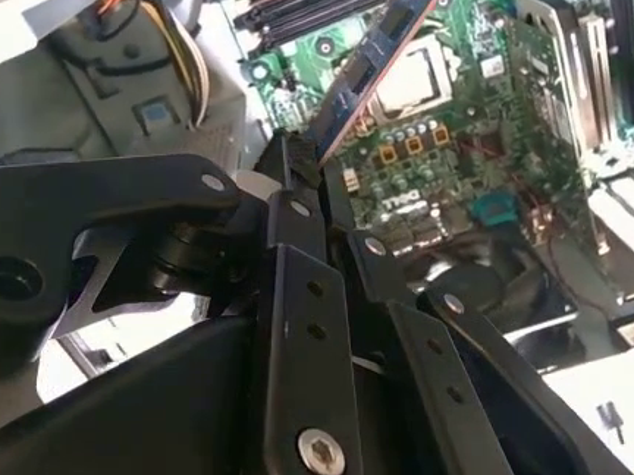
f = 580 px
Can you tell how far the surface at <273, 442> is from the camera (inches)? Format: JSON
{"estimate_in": 2.5}

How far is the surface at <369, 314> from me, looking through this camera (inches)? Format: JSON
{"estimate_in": 4.1}

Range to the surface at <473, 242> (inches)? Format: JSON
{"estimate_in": 14.5}

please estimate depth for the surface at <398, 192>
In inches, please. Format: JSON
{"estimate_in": 16.3}

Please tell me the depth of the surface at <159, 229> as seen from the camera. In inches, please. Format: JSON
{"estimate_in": 4.0}

